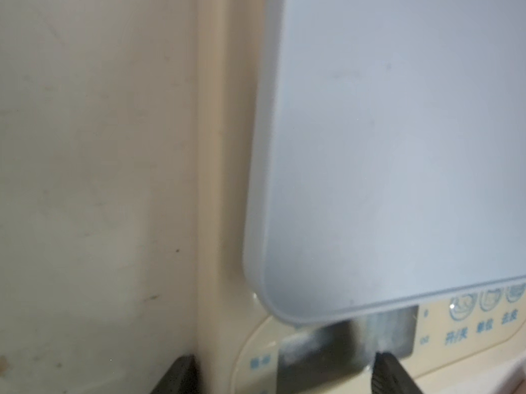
The depth of the scale at (286, 378) is 9 cm.
